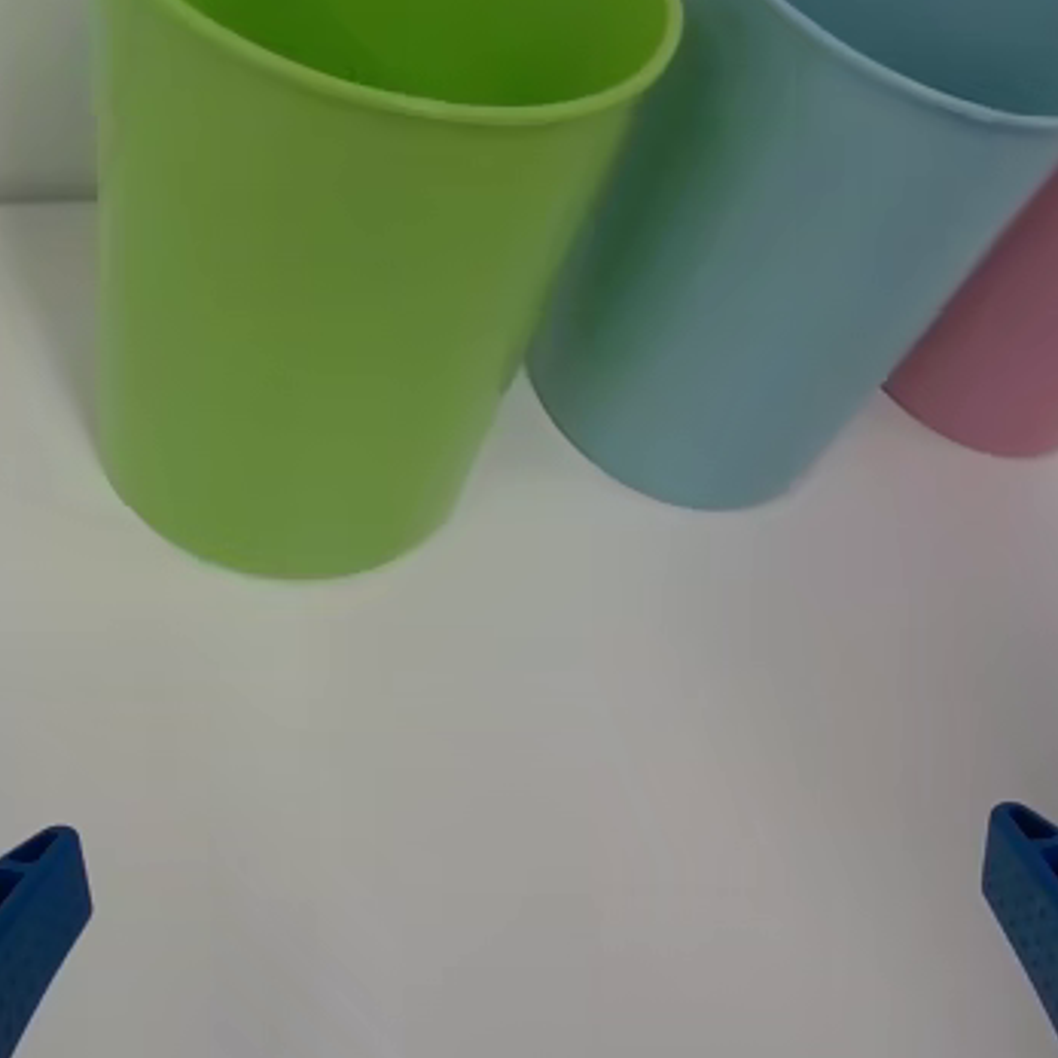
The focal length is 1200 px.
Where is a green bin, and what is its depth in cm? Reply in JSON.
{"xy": [346, 111], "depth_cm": 28.0}
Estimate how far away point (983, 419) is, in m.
0.60
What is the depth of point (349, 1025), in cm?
36.5
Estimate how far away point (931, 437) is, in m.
0.61
